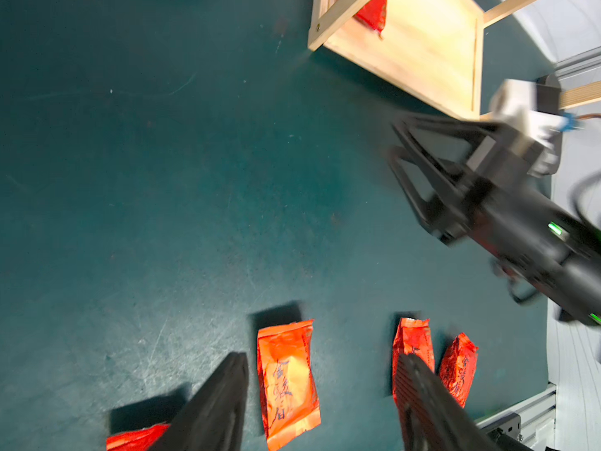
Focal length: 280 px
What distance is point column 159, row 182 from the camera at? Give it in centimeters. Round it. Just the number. 22
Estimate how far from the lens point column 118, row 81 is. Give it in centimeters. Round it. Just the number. 20
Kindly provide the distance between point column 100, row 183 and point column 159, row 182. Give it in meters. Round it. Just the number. 0.03
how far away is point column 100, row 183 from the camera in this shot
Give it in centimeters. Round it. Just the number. 20
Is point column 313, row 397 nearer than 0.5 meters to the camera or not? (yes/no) yes
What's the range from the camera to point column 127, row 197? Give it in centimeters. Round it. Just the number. 21
